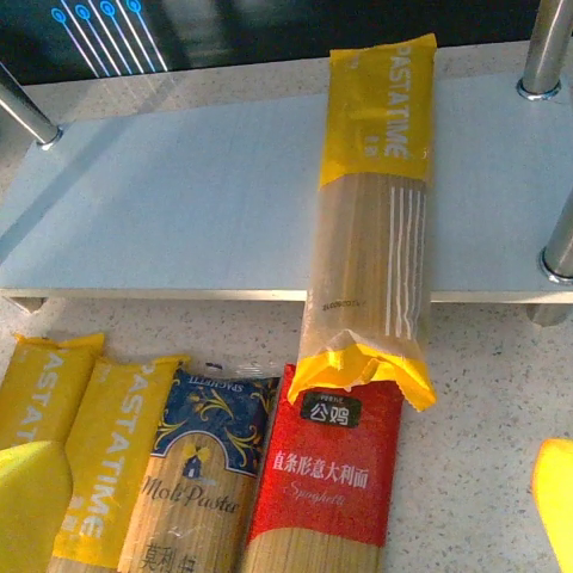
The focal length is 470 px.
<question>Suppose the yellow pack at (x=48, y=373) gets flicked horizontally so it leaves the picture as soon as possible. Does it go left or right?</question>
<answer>left</answer>
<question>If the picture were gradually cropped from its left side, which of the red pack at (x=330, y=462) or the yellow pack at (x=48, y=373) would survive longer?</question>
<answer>the red pack</answer>
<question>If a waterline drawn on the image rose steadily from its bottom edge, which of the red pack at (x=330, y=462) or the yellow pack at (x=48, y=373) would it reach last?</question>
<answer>the yellow pack</answer>
